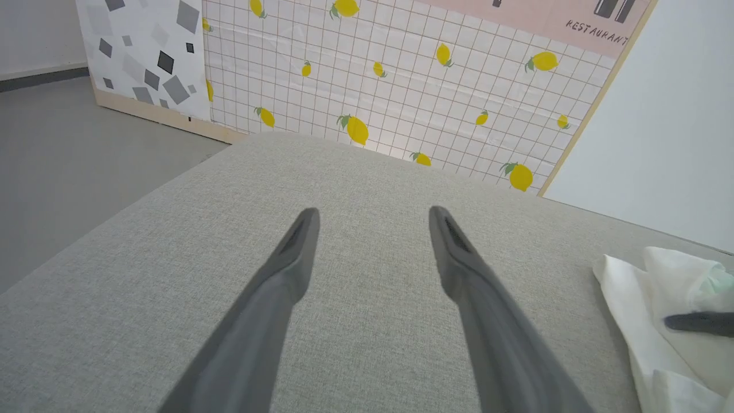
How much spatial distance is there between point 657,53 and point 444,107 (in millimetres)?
710

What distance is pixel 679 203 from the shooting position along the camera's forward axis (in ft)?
3.520

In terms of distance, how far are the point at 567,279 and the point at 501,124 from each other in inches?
28.48

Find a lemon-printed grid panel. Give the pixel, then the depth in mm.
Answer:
(402, 86), 913 mm

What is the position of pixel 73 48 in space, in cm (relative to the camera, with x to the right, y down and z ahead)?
(-147.8, -74.2, 133.9)

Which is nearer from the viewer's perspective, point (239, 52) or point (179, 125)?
point (239, 52)

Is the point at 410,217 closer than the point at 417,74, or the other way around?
the point at 410,217

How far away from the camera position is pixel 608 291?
279 millimetres

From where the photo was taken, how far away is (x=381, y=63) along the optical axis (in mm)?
888

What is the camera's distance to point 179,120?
1.150 m

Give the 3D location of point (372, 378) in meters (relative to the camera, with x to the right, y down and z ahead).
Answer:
(0.005, 0.127, 0.192)

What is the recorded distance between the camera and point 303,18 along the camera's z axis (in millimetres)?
866

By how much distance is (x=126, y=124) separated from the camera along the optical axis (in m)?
1.165

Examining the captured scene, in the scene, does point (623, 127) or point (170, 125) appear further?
point (170, 125)

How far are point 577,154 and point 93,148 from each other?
5.957ft

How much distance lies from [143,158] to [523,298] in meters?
1.246

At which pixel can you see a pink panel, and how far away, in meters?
[597,31], 0.739 meters

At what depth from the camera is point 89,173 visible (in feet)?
2.956

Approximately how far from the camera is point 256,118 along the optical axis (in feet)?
3.523
